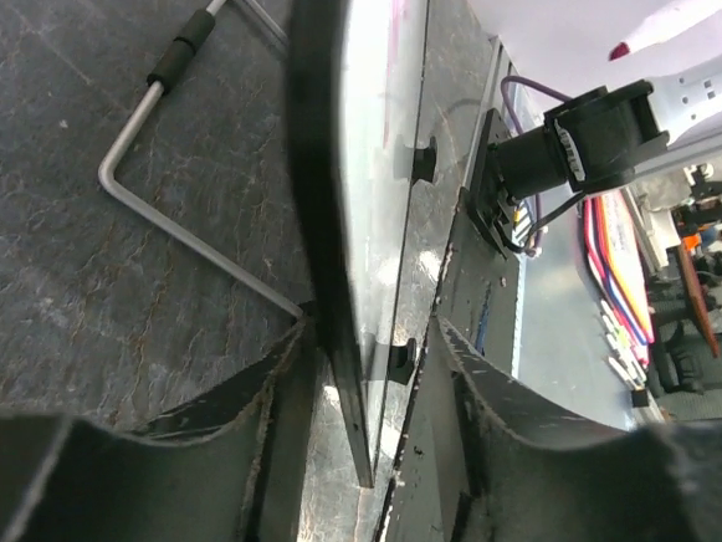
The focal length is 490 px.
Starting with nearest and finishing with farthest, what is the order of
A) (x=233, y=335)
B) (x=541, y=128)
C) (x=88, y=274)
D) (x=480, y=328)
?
(x=88, y=274)
(x=233, y=335)
(x=480, y=328)
(x=541, y=128)

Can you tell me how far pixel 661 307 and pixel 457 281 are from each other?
420.5 cm

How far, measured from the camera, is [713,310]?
13.534 feet

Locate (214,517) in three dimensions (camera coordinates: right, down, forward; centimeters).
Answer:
(-1.9, 3.2, 6.4)

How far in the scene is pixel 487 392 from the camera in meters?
0.086

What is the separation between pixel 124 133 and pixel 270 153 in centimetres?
8.0

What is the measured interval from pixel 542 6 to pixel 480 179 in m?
0.364

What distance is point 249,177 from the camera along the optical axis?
0.234 m

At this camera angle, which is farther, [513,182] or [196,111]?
[513,182]

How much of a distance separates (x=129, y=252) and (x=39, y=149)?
1.71 inches

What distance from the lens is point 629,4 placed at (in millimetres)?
628

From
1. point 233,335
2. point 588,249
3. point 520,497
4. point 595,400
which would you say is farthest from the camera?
point 588,249

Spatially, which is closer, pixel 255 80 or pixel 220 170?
pixel 220 170

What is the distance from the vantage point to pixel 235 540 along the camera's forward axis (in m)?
0.073

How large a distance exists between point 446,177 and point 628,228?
769 mm

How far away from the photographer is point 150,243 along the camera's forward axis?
0.608 feet

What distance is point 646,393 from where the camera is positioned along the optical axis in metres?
0.729

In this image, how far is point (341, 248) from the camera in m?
0.064

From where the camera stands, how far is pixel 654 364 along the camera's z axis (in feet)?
12.075

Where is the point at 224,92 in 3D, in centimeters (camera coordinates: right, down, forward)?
(-6.6, -8.6, 23.7)

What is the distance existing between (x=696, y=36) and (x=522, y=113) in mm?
258

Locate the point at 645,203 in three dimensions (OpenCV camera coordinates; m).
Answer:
(0.796, -0.190, 1.326)
